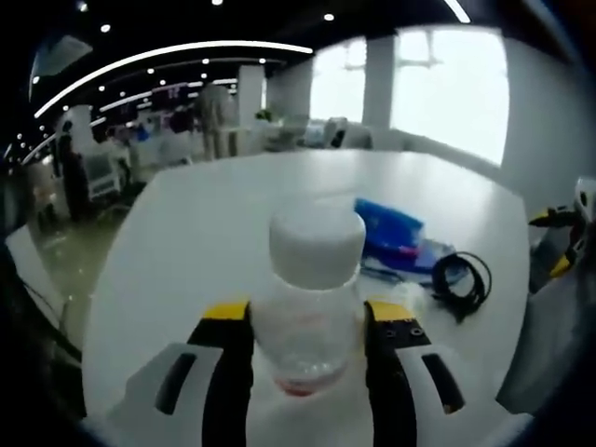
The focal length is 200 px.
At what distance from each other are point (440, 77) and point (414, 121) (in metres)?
0.82

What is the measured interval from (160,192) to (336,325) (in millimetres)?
686

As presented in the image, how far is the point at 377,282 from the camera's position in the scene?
0.868 ft

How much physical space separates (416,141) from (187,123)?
3.03 m

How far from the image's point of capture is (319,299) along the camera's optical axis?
0.07 metres

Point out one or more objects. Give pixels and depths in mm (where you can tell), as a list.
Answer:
- clear plastic bottle [312, 307]
- packets [391, 228]: 313 mm

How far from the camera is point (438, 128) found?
196.5 centimetres

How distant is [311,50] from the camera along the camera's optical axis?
330.2cm

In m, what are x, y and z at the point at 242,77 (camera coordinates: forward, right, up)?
(4.317, -1.785, 4.008)

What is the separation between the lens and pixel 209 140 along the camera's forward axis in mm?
2176

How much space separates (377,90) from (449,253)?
3248 mm

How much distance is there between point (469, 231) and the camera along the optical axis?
399 mm

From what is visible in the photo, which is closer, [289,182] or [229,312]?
[229,312]

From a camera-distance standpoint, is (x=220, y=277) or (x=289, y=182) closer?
(x=220, y=277)

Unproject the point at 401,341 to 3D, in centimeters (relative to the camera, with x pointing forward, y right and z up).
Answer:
(6.2, 3.9, -4.9)

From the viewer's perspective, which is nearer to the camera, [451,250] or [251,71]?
[451,250]

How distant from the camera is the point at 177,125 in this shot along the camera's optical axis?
1827mm

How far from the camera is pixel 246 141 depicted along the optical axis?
2.81 meters
